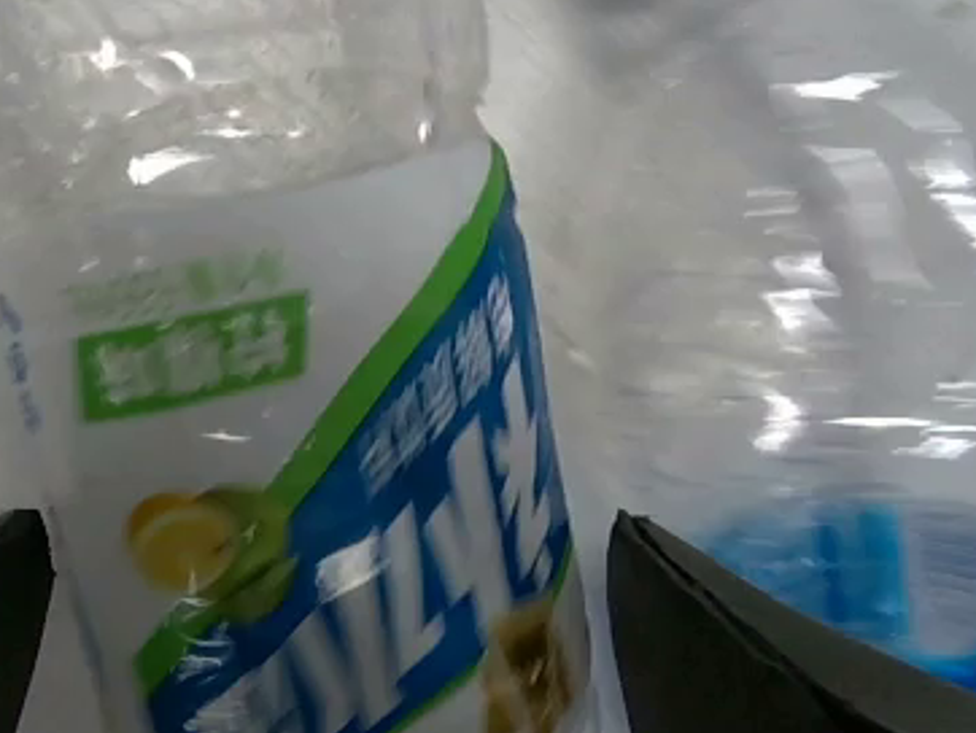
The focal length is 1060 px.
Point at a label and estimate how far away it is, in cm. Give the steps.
Location: (319, 540)
Opposite edges: (67, 548), (554, 453)
Apparent span = √((554 − 67)² + (548 − 453)²) = 496 px
Physical span ≈ 5.7 cm
Depth = focal length × physical span ÷ apparent span = 1060 × 5.7 ÷ 496 = 12.2 cm
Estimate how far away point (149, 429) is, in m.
0.111
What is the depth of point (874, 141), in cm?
18.8
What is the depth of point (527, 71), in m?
0.175
